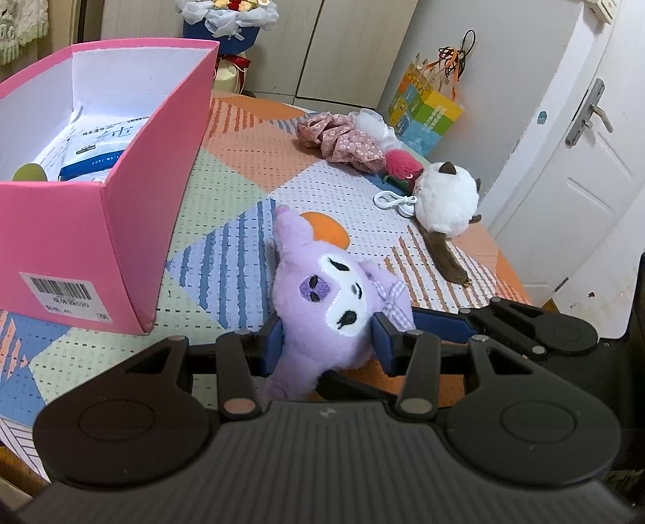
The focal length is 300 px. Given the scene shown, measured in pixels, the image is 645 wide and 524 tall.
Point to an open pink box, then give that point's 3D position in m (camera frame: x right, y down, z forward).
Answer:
(120, 242), at (-0.081, -0.002, 0.099)

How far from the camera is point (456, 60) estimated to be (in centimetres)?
66.2

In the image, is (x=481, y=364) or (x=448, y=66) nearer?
(x=481, y=364)

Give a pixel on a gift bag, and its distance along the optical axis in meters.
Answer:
[427,113], 0.693 meters

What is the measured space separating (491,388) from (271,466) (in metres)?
0.054

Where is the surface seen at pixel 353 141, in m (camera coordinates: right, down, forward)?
(0.030, -0.115, 0.311)

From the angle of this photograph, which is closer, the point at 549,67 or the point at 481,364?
the point at 481,364

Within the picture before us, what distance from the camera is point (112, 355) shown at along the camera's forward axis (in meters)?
0.132

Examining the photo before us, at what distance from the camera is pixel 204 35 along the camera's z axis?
1.705 ft

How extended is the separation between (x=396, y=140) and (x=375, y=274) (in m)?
0.252

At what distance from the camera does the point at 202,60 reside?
0.627 feet

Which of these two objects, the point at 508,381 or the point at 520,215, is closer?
the point at 508,381

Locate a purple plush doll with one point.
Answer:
(323,290)

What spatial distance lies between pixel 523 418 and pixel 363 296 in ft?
0.342

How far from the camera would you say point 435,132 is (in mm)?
728

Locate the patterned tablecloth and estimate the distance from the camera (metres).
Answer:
(241, 194), 0.266 metres

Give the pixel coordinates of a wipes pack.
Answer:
(92,149)

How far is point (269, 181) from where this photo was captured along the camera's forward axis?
28.9 centimetres

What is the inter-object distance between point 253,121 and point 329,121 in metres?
0.135

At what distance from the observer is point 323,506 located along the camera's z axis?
0.034 metres

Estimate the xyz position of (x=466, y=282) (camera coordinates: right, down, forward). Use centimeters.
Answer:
(13.7, 3.4, 26.9)

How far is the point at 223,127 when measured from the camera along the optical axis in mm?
349
